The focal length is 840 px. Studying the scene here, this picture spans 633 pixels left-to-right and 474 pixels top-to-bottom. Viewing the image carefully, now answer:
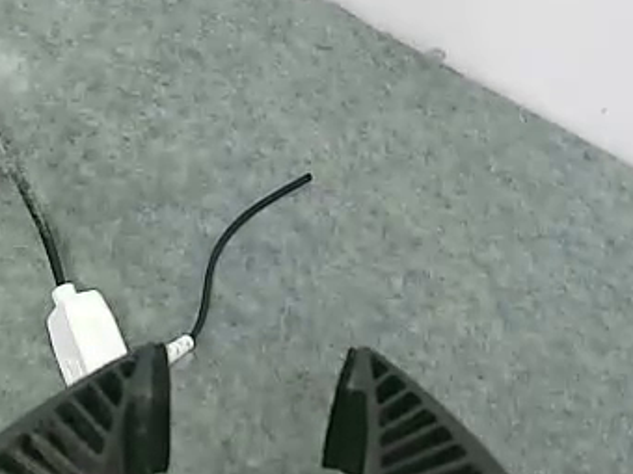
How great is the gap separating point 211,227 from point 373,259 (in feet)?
0.32

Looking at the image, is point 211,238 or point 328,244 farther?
point 328,244

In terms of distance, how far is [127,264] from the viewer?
40.2 centimetres

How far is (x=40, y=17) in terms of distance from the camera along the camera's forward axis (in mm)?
441

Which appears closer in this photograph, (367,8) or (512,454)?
(512,454)

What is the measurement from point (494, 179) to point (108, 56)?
0.26 m

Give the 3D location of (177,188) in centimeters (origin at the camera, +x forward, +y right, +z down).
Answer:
(43.5, -7.3, -2.5)

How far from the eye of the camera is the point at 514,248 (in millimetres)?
532

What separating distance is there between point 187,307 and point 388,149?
0.18 meters

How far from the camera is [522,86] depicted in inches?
23.56

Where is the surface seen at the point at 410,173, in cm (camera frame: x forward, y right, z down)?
(52.0, 5.7, -3.9)

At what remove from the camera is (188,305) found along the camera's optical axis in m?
0.41

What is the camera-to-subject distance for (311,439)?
16.13 inches

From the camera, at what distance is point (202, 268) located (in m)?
0.42

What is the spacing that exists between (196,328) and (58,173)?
0.337 ft

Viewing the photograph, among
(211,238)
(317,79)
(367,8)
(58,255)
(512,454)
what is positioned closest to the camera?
(58,255)

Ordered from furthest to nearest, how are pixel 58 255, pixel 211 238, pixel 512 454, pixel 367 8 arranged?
pixel 367 8 > pixel 512 454 > pixel 211 238 > pixel 58 255

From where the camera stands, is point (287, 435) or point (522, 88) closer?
point (287, 435)

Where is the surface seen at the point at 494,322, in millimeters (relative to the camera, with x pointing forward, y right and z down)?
(497, 102, 49)

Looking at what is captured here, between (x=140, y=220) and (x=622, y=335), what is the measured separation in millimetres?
314

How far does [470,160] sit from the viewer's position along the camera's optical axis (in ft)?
1.80

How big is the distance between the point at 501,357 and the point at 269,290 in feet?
0.48

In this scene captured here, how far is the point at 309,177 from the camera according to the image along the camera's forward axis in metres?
0.47
